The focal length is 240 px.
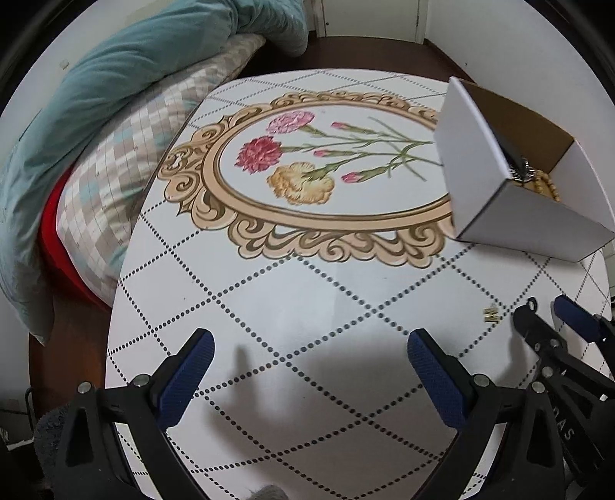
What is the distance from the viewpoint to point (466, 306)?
5.17 inches

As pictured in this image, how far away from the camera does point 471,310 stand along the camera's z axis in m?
0.13

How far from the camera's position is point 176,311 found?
0.15 meters

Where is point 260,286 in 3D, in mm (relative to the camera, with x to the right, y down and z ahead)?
(-32, 16, 152)

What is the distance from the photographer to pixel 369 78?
0.769 ft

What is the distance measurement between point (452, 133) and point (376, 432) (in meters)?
0.22

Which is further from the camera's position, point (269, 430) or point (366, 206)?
point (366, 206)

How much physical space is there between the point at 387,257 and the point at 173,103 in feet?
1.20

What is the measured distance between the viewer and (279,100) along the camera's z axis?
8.98 inches

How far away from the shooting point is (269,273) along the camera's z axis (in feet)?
0.51

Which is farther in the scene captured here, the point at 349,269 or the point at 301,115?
the point at 301,115

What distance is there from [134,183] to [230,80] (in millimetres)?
325

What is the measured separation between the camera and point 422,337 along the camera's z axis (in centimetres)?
9.7

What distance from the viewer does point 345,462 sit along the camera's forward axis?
0.11 m

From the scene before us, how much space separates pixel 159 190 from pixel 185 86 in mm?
235

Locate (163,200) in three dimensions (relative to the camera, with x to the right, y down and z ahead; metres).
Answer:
(-0.141, -0.060, 0.191)
